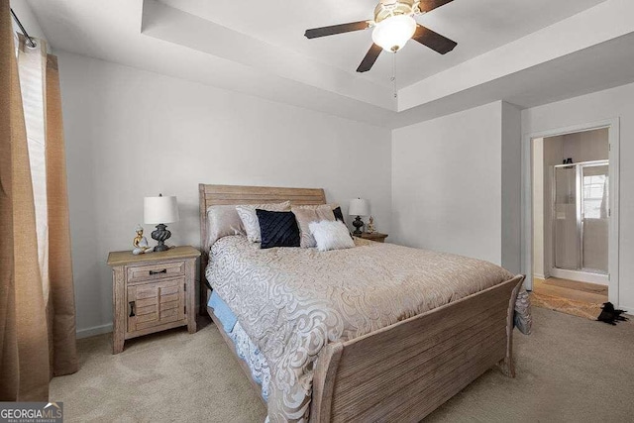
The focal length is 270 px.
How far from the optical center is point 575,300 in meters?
3.46

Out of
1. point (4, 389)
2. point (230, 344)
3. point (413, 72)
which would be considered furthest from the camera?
point (413, 72)

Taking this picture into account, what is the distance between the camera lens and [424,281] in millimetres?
1520

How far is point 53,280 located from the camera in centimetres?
191

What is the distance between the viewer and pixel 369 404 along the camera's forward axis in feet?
3.88

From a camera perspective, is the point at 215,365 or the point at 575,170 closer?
the point at 215,365

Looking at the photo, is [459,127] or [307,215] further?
[459,127]

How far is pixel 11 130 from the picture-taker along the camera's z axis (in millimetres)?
1077

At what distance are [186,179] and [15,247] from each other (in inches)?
70.4

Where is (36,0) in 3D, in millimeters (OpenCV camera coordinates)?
(-1818, -1366, 1771)

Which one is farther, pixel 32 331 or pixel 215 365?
pixel 215 365

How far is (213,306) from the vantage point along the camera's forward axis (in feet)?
7.85

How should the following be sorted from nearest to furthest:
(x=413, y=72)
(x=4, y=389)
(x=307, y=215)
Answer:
(x=4, y=389)
(x=307, y=215)
(x=413, y=72)

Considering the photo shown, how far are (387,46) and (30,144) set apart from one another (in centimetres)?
231

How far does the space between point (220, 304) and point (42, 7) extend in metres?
2.42

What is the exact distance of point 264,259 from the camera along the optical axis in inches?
79.3

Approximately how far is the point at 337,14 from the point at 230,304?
8.08 ft

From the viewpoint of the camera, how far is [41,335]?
1.35 meters

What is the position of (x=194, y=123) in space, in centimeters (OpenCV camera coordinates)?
(-133, -96, 297)

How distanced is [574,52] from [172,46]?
11.1 feet

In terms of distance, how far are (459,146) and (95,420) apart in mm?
4499

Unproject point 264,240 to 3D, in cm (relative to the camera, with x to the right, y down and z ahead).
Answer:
(-49, 26, 252)

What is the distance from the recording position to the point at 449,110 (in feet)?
12.4
